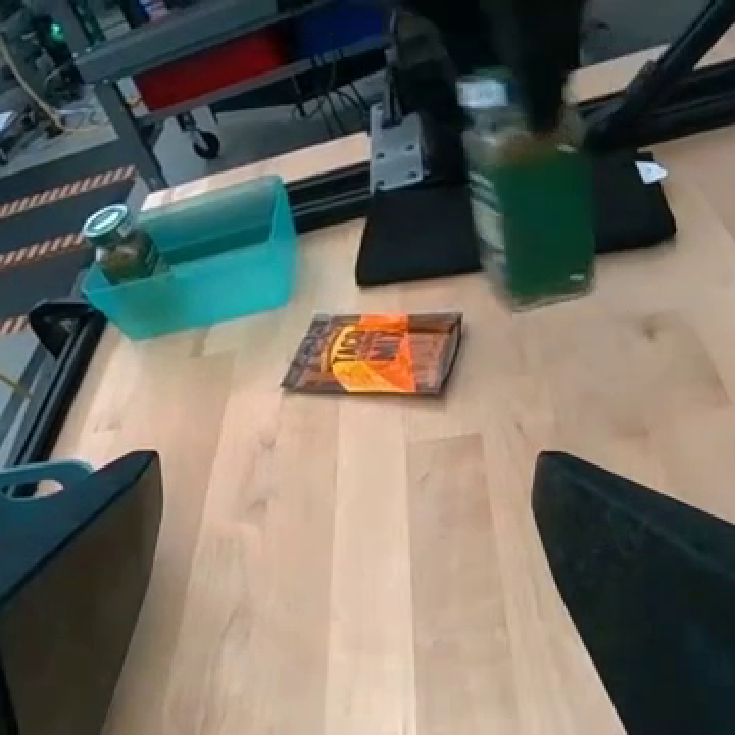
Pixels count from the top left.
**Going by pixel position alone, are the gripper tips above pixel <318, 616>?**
Yes.

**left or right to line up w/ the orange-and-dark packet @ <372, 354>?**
Right.

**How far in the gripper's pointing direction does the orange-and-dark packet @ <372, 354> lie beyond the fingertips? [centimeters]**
36.5 centimeters.

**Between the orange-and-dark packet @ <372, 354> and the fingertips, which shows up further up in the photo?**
The orange-and-dark packet @ <372, 354>.

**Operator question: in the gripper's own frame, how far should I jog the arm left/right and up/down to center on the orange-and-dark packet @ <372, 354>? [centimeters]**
5.0 centimeters to the right; 9.7 centimeters down.

